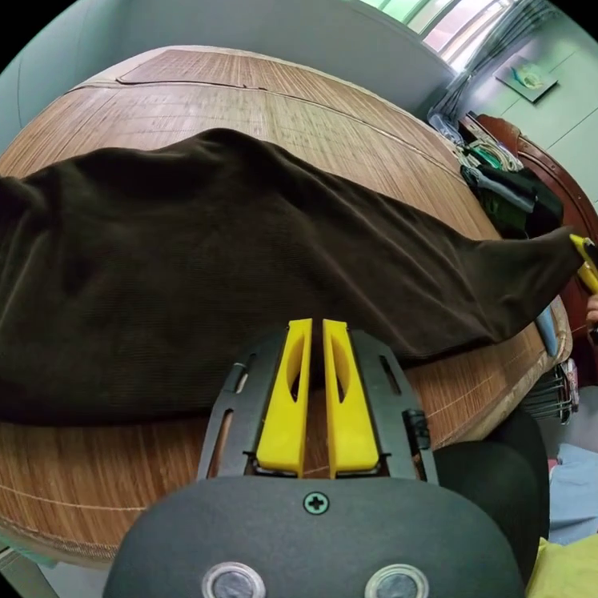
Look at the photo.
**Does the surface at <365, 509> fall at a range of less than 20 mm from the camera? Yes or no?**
no

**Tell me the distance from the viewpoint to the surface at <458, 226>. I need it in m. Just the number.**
0.499

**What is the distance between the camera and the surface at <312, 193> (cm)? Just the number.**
26.3

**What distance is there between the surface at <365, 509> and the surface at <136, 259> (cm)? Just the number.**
21.2

